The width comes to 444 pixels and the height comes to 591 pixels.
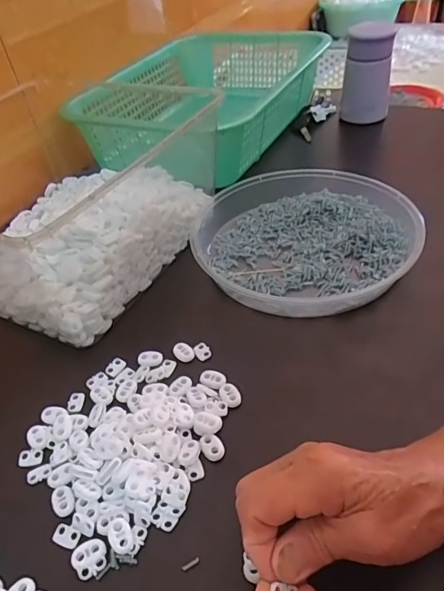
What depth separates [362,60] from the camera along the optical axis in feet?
2.262

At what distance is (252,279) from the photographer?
47.9cm

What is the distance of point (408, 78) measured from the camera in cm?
117.3

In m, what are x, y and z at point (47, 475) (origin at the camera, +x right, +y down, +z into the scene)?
(-0.132, 0.137, 0.338)

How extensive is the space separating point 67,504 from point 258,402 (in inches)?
6.37

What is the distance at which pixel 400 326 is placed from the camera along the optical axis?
16.42 inches

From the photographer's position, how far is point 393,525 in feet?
0.693

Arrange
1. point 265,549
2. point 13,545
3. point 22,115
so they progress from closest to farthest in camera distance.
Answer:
point 265,549
point 13,545
point 22,115

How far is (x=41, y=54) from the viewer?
63.5 cm

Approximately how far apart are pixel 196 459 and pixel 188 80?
79.6cm

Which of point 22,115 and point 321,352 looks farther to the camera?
point 22,115

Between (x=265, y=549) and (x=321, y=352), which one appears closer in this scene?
(x=265, y=549)

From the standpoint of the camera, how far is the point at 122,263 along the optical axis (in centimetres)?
43.2

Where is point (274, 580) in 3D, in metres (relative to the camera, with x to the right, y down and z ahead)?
(0.027, 0.145, 0.227)

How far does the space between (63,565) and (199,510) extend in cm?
9.4

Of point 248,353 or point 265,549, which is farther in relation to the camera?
point 248,353

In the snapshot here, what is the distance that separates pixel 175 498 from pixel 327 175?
0.418 m

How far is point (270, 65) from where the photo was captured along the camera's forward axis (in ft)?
2.762

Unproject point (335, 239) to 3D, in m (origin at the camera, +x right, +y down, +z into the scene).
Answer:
(0.123, -0.061, 0.506)

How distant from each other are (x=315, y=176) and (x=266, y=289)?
0.188 m

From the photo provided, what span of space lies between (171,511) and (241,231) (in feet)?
1.093

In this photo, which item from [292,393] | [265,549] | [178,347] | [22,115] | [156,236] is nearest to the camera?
[265,549]

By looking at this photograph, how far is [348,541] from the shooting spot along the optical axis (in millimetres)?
217
